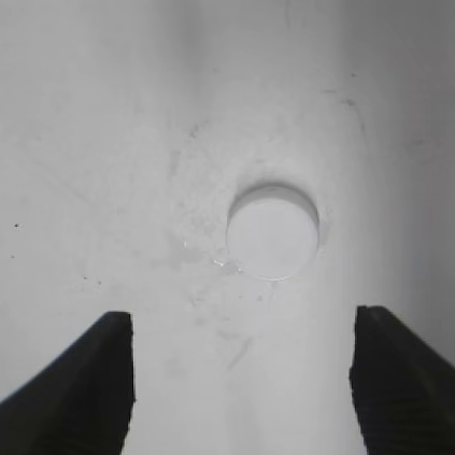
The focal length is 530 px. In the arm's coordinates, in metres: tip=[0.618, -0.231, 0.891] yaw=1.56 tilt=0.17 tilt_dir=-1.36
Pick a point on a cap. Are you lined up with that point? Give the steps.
Cap: at (272, 232)
Spot straight below the gripper: (281, 186)
Error right in the picture ≈ -0.003 m
Error up in the picture ≈ -0.019 m
Picture right, in the arm's axes = (cos(yaw), sin(yaw)) = (cos(1.56), sin(1.56)) = (0.011, 1.000)
Picture up, in the arm's axes = (-sin(yaw), cos(yaw)) = (-1.000, 0.011)
Move = error right × picture right + error up × picture up = -0.003 × (0.011, 1.000) + (-0.019) × (-1.000, 0.011) = (0.019, -0.003) m
Goal = tip + move = (0.618, -0.231) + (0.019, -0.003) = (0.637, -0.234) m
Length of the move = √(0.019² + (-0.003)²) = 0.019 m
Lined up (within 0.02 m)? 0.019 < 0.02, so yes
